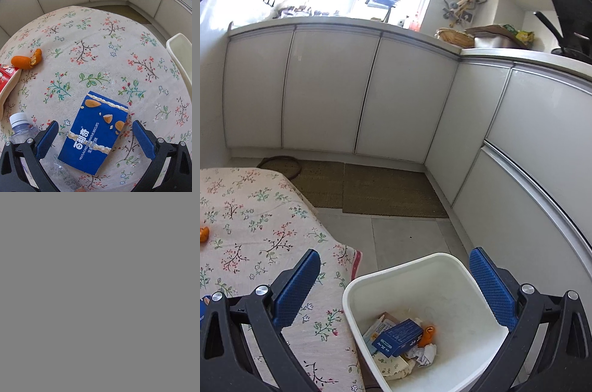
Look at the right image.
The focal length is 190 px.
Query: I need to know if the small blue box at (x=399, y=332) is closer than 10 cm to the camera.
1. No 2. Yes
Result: 1
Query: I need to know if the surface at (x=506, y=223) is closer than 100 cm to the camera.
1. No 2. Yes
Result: 2
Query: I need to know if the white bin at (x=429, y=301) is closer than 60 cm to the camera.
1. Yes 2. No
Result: 1
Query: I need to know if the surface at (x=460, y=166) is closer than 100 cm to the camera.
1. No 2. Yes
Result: 2
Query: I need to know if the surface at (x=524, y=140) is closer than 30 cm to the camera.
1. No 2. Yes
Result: 1
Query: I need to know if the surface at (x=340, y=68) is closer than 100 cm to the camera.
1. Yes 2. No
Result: 1
